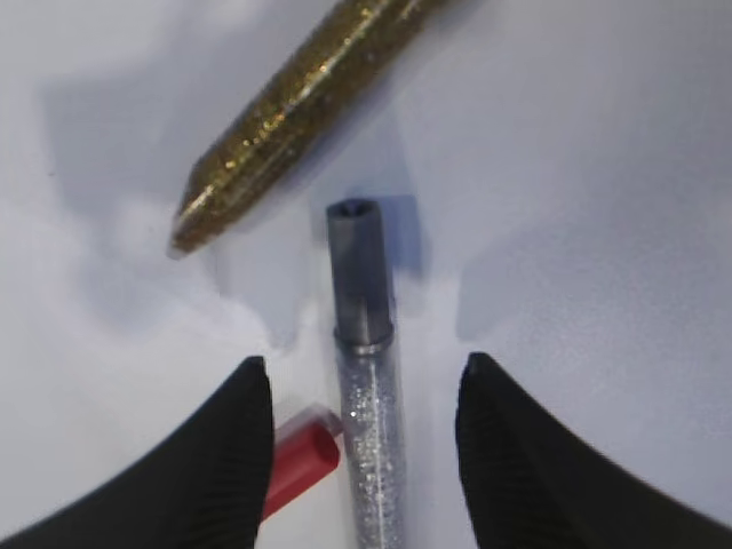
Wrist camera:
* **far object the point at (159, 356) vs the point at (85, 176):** The point at (159, 356)
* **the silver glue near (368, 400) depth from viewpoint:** 131 mm
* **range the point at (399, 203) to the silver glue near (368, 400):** 47 mm
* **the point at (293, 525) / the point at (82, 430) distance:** 65 mm
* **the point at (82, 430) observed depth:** 148 mm
